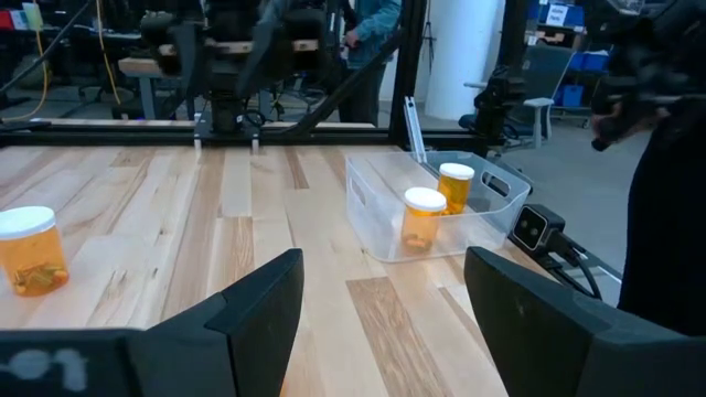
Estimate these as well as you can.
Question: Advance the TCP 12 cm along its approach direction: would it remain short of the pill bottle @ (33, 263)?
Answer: Yes.

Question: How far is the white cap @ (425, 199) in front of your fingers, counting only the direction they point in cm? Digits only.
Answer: 27.5

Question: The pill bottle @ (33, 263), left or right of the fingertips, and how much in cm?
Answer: left 28.0

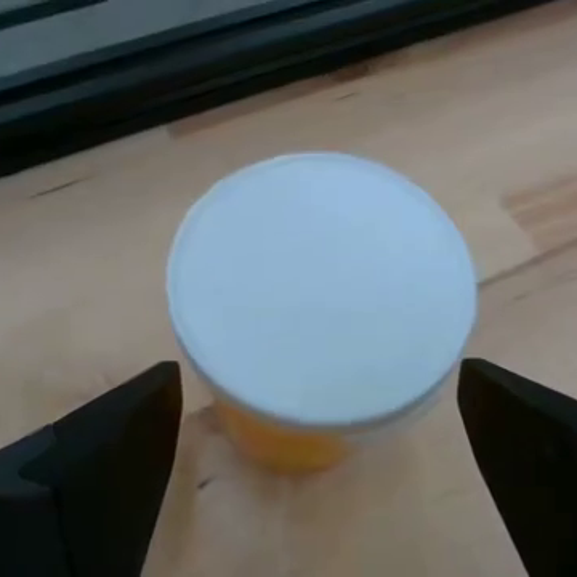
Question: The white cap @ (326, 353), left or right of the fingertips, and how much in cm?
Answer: left 0.2

